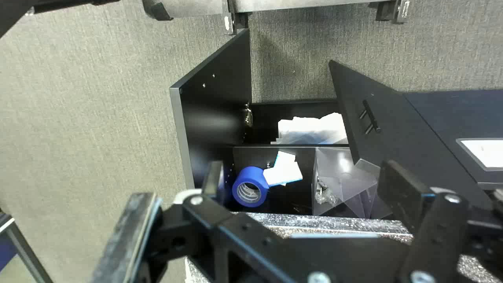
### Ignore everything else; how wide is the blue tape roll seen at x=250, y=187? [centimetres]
11.1cm

